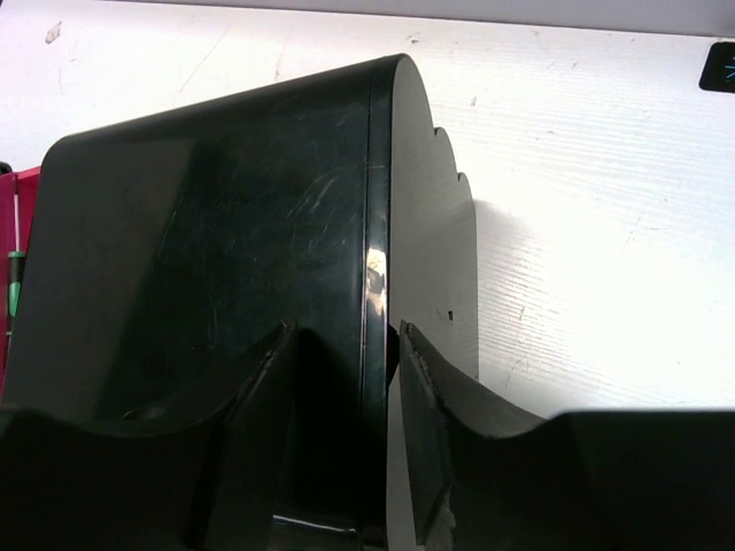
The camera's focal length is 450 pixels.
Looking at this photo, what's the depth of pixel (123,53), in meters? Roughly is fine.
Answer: 0.51
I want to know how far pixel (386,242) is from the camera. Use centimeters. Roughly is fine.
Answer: 14
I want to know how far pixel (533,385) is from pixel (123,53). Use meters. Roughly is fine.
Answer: 0.56
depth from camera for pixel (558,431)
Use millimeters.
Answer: 34
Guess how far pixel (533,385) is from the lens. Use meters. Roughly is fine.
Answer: 0.29
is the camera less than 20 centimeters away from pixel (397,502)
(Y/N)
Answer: Y.
